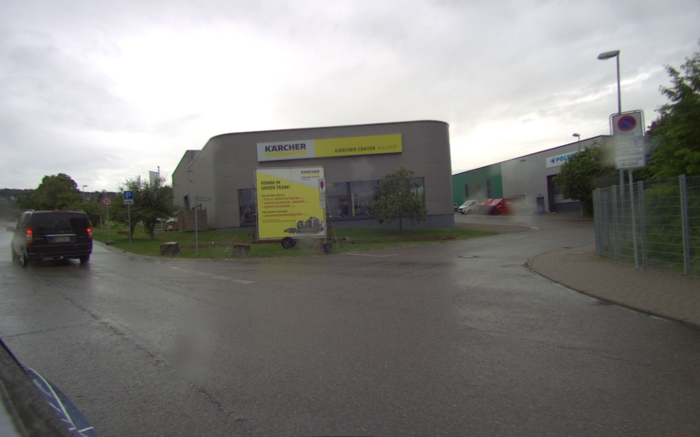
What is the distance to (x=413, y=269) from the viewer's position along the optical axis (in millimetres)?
10794

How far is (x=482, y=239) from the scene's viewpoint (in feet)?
71.7

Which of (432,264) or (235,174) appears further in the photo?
(235,174)

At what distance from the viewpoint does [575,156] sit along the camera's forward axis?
1393 inches

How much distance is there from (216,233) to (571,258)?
25.5 m

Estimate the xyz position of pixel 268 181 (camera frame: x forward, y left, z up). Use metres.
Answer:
(18.97, 3.99, 1.80)

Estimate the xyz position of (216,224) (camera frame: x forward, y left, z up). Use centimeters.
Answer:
(3125, 1097, -58)

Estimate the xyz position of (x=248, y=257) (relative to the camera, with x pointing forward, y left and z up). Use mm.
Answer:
(15048, 3999, -1614)

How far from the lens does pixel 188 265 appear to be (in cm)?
1246

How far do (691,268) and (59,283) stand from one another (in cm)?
1514

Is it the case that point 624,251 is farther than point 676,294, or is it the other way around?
point 624,251

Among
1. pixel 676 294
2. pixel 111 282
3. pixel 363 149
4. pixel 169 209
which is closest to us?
pixel 676 294

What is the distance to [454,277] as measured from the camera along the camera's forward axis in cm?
904

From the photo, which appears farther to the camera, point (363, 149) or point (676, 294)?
point (363, 149)

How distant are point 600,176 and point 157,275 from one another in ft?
118

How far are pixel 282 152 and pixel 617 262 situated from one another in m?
24.6

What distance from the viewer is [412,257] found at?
14.0 metres

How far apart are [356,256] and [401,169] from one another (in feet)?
55.7

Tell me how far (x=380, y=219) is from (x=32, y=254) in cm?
1864

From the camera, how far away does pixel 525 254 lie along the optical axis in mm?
13850

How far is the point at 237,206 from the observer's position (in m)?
30.3

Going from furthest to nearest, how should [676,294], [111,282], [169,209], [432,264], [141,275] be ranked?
1. [169,209]
2. [432,264]
3. [141,275]
4. [111,282]
5. [676,294]

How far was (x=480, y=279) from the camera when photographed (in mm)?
8769
